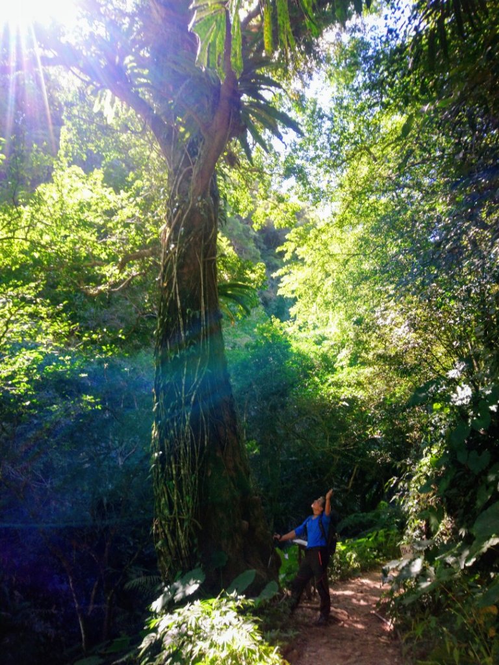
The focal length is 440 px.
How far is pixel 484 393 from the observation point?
11.7 feet

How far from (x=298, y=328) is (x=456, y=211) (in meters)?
14.7

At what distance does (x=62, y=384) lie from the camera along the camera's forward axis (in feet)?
20.5

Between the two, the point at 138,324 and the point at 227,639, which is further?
the point at 138,324

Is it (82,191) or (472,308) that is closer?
(472,308)

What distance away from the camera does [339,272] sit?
10273 mm

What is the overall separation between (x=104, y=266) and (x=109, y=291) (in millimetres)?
448

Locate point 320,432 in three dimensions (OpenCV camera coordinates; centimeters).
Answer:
(150, 212, 940)

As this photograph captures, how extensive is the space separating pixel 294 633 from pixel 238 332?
10.7m

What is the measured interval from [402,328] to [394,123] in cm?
391

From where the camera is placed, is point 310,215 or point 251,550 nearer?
point 251,550

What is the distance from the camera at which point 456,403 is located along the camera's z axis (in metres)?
4.04

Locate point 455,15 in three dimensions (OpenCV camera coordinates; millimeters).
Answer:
(1516, -2335, 3277)

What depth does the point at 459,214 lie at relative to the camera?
373cm

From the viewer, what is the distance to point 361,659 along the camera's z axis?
11.0 ft

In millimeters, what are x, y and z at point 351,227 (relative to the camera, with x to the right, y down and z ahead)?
(2271, -2344, 9930)

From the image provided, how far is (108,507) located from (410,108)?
6970 mm

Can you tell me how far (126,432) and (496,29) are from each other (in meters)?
6.33

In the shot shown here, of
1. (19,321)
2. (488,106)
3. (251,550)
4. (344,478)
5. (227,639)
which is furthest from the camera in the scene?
(344,478)

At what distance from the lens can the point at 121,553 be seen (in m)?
6.54

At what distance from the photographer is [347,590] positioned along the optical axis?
18.8 feet

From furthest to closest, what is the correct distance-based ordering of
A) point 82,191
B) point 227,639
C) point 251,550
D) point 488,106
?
point 82,191 > point 251,550 > point 488,106 > point 227,639

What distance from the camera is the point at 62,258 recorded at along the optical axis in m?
7.49
